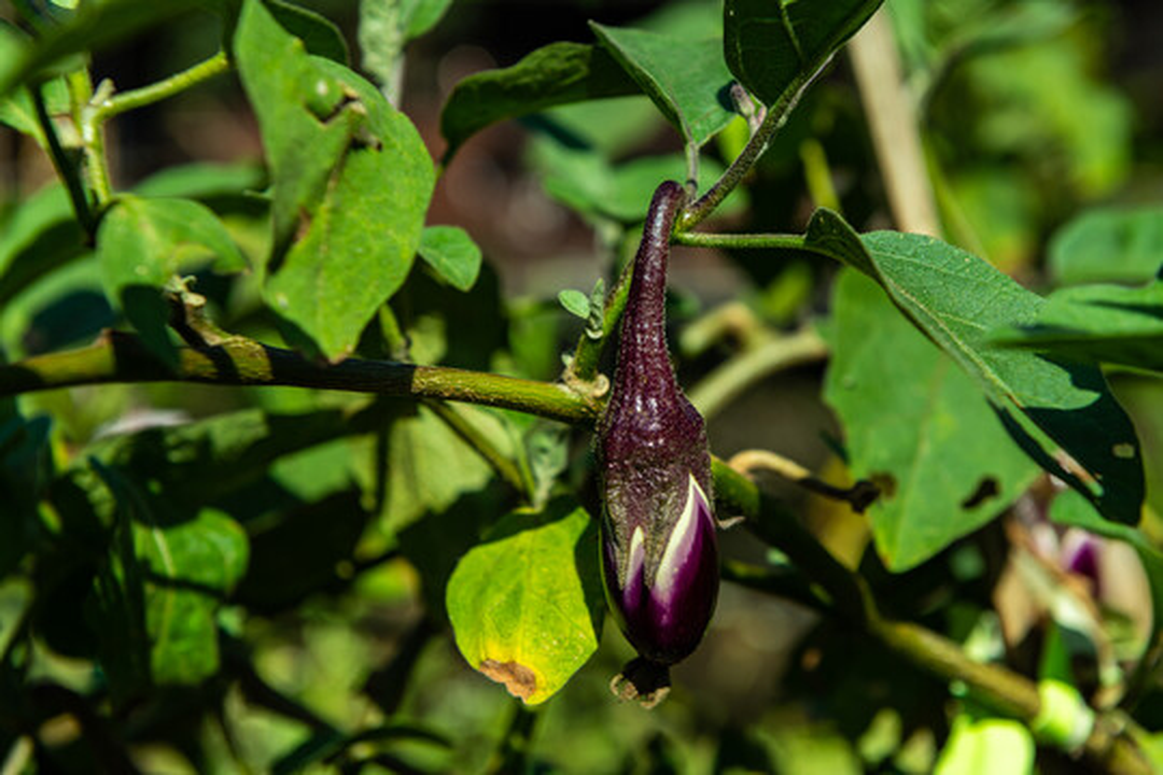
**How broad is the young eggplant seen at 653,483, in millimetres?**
I'd put it at 19 millimetres.

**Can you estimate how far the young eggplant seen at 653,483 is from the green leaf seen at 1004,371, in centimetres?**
About 6.8 centimetres.

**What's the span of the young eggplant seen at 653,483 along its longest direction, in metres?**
It's 0.091 metres long.

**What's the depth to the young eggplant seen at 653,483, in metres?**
I'd say 0.331 metres.

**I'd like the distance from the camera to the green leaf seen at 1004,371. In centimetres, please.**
It's roughly 33.7 centimetres from the lens.

